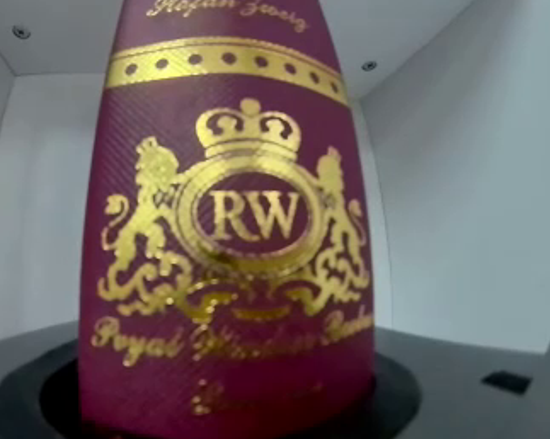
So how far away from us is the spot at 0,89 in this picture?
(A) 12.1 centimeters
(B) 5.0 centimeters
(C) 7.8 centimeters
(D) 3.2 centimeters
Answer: (A) 12.1 centimeters
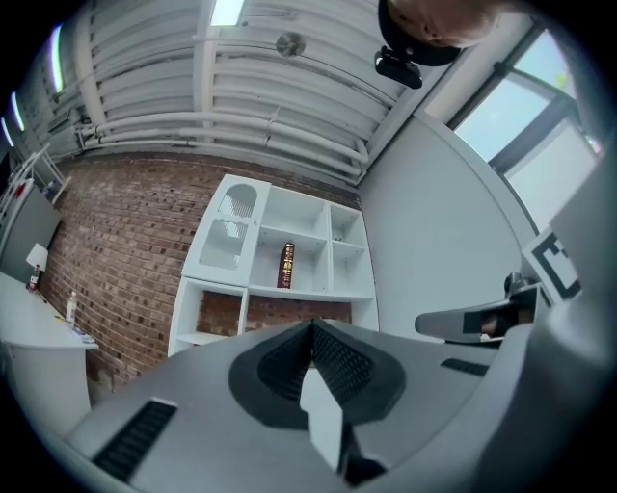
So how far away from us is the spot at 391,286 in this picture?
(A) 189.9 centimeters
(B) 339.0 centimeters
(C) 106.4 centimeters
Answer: (C) 106.4 centimeters
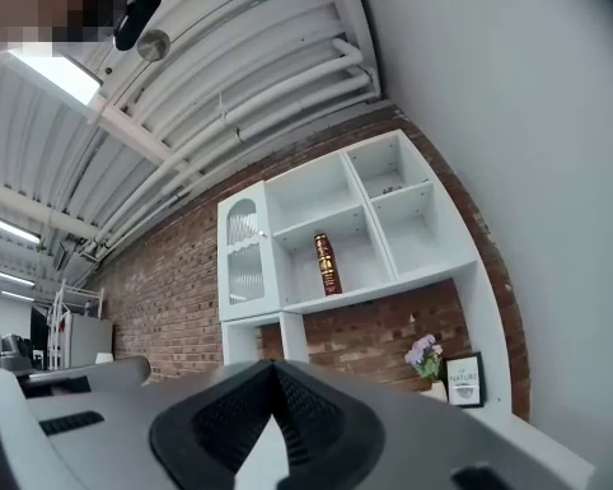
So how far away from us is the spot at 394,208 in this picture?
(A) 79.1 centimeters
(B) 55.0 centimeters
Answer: (A) 79.1 centimeters
